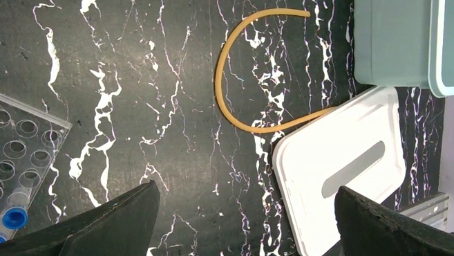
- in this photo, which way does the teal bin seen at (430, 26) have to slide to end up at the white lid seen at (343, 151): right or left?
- left
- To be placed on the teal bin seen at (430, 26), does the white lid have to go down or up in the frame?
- up
